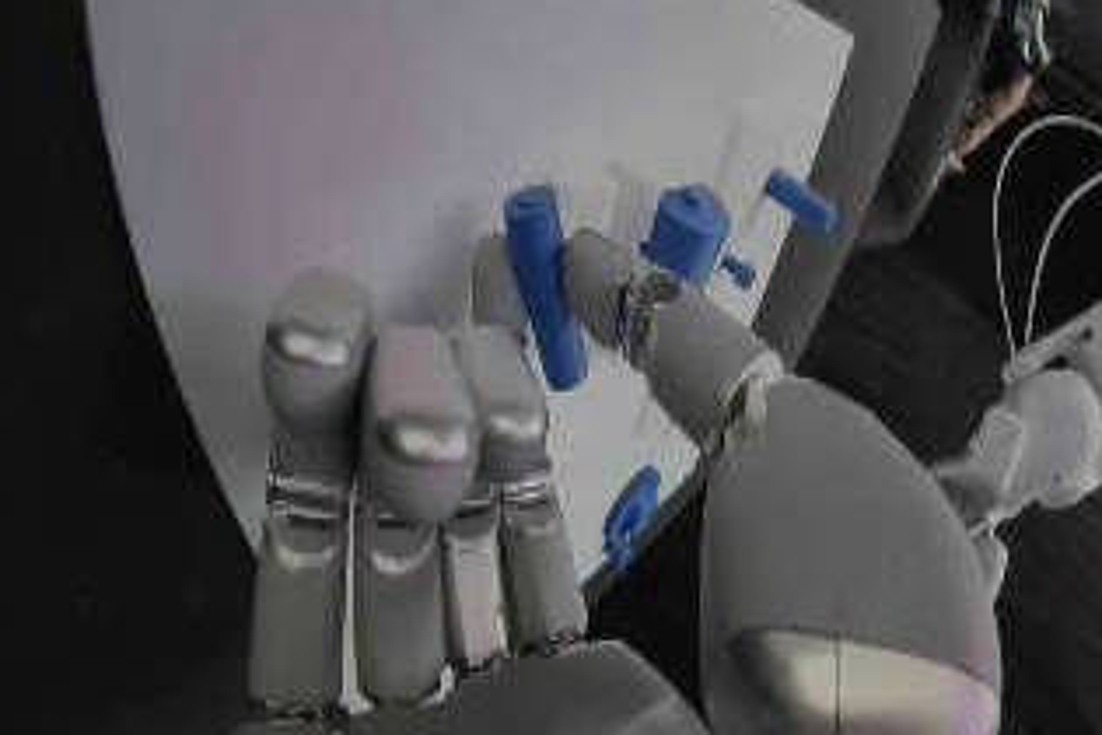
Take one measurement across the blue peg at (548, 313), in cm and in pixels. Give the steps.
Actual span ≈ 5.9 cm
Edge pixels: (525, 187), (563, 390)
Apparent span = √((563 − 525)² + (390 − 187)²) = 207 px
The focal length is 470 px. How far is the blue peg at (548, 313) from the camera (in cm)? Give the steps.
Depth = focal length × actual span ÷ apparent span = 470 × 5.9 ÷ 207 = 13.4 cm
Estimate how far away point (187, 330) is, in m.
0.08
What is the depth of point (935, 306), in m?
2.12
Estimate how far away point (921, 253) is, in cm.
229.2
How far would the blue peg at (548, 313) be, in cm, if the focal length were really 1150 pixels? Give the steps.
Depth = focal length × actual span ÷ apparent span = 1150 × 5.9 ÷ 207 = 32.8 cm
